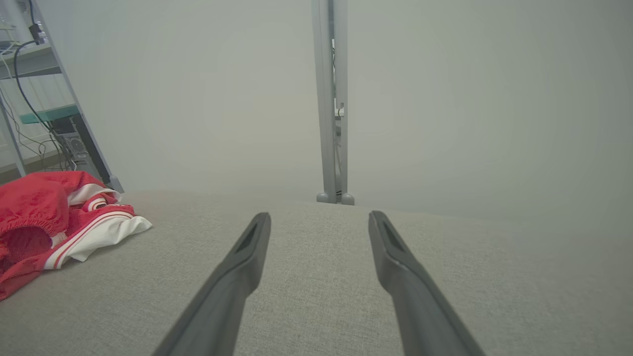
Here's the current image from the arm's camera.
[request] Of the two, pixel x=555, y=318 and pixel x=532, y=79, which is closest to the camera?
[reply] pixel x=555, y=318
[request] Work out which of pixel x=433, y=264 and pixel x=354, y=21 is closer to the camera.
[reply] pixel x=433, y=264
[request] What is the depth value of pixel x=273, y=159 in mm? Number only.
[reply] 760
